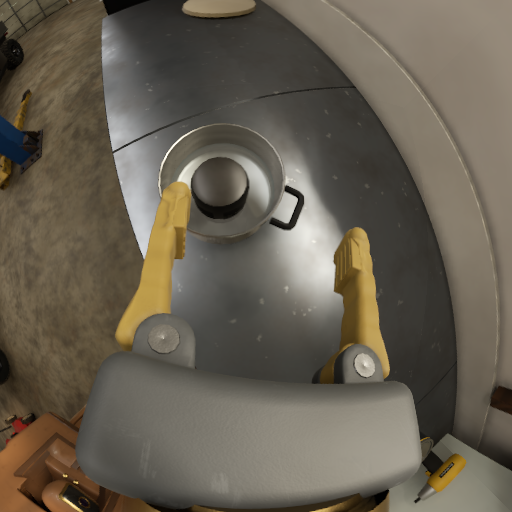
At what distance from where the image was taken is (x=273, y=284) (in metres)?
0.343

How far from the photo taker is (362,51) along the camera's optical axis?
30.8 cm

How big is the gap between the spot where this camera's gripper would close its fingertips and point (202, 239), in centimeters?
18.6

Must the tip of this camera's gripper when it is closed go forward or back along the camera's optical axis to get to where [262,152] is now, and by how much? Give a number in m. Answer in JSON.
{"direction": "forward", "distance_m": 0.165}

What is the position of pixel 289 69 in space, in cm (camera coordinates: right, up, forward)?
(7.9, 44.1, 38.2)

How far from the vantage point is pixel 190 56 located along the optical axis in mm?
354

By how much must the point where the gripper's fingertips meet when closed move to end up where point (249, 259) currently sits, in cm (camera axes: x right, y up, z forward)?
(-1.8, -2.7, 20.7)

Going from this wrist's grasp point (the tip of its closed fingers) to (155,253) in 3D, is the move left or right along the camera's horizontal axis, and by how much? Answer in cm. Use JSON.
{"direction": "left", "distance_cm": 4.8}

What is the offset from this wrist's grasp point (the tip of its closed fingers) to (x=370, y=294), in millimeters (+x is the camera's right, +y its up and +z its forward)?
(47, -40, -40)

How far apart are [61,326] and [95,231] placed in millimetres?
744

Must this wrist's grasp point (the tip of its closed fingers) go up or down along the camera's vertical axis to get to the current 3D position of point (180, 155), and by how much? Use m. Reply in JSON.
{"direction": "up", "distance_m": 0.125}

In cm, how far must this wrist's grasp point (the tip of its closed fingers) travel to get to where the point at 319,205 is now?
25.9

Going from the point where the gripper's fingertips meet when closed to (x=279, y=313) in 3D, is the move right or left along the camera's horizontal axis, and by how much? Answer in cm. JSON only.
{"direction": "right", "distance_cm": 3.0}

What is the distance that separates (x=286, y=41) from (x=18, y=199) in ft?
7.330

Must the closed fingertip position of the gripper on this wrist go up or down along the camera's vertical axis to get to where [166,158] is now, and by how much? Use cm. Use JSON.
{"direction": "up", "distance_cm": 10.7}

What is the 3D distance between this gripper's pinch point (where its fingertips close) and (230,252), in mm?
210

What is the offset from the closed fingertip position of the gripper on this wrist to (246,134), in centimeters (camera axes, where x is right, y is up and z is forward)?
(-2.2, 15.2, 14.5)

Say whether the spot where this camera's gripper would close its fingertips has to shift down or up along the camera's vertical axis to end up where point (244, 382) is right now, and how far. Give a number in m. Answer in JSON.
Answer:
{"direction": "down", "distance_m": 0.049}

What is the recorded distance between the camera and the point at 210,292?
1.080 feet

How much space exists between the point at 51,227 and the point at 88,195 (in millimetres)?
406
